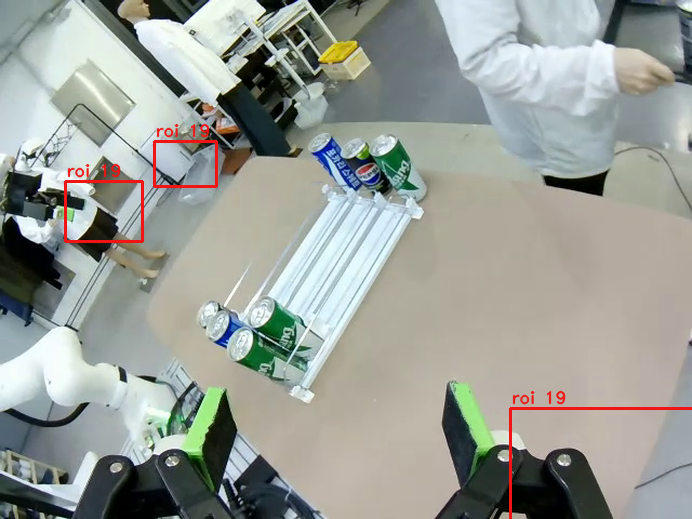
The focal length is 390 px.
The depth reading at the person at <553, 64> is 18 in.
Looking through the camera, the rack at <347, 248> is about 30 in away.
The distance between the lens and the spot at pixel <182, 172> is 145 in.
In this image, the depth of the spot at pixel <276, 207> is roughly 41 in.
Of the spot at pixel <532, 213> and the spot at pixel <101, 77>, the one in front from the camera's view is the spot at pixel <532, 213>.
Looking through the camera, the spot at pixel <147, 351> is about 98 in away.
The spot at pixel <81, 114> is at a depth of 127 in.
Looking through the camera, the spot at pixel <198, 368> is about 37 in away.
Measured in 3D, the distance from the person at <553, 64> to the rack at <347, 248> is 19 in.
